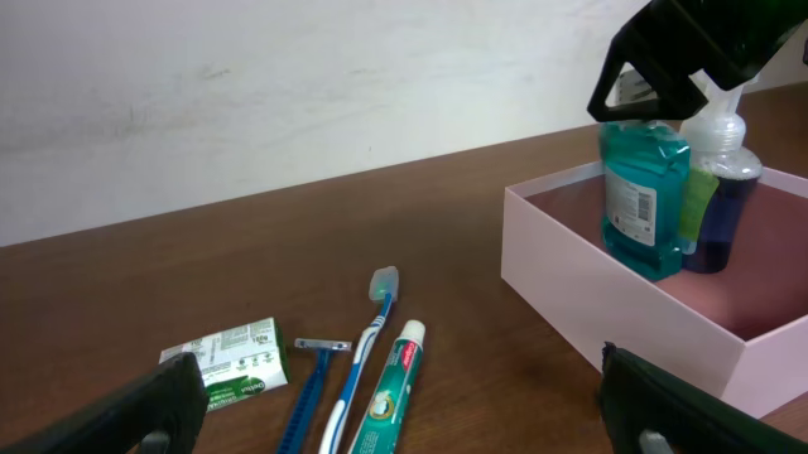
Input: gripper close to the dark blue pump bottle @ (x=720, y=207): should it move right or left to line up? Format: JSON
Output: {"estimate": "right"}
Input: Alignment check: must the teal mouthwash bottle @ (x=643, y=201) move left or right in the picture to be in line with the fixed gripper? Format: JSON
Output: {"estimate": "left"}
